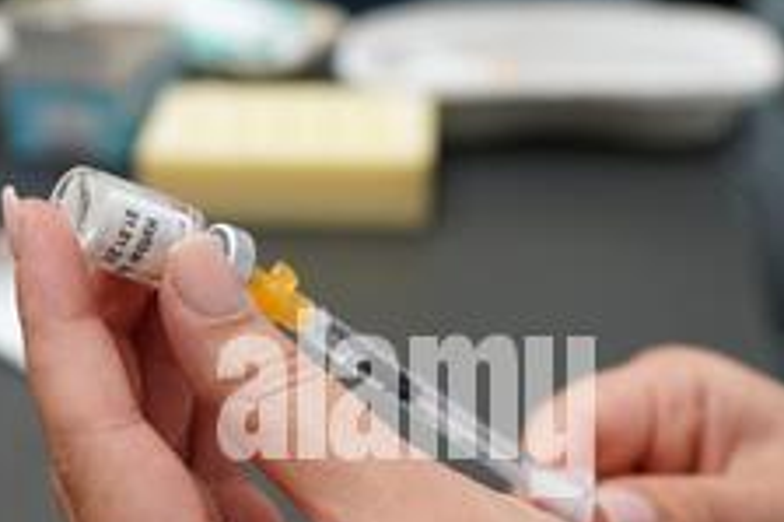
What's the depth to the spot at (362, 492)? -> about 316 mm
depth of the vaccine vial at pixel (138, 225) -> about 323 mm
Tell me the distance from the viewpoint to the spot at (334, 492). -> about 317 mm
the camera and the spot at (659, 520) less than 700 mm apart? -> yep
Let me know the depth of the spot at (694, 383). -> about 406 mm
